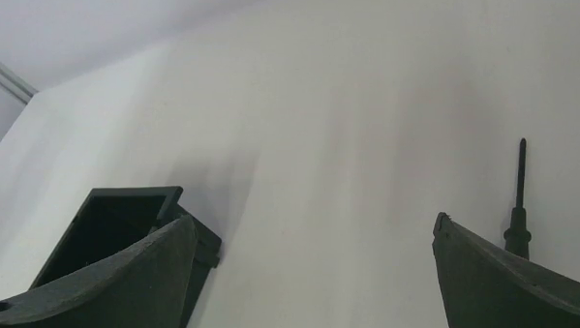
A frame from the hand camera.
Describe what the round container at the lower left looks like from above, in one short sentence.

The container at the lower left isn't round; it has straight sides and an angular rim.

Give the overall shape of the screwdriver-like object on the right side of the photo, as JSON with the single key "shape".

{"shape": "long and thin"}

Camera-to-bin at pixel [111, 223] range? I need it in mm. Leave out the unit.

393

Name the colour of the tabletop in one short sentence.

The tabletop is a pale greyish white.

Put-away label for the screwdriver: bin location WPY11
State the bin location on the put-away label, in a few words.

Bin location WPY11

